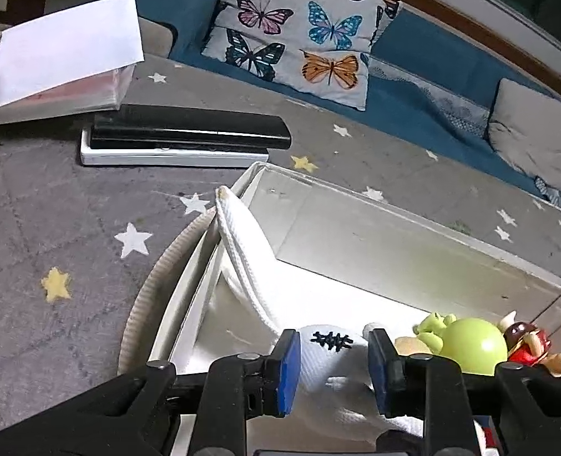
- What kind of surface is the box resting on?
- A grey star-patterned cloth
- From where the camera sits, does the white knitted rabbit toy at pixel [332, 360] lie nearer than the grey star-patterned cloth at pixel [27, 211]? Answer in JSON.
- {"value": true}
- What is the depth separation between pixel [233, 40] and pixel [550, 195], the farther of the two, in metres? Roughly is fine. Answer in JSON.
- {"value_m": 0.25}
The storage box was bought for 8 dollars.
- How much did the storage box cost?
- The storage box cost 8 dollars.
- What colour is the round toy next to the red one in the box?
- Bright green
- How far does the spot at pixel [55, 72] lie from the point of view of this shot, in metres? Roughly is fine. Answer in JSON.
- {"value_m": 0.25}
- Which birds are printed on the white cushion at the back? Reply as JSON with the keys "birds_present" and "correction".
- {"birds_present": false, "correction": "The white cushion is printed with butterflies, not birds."}
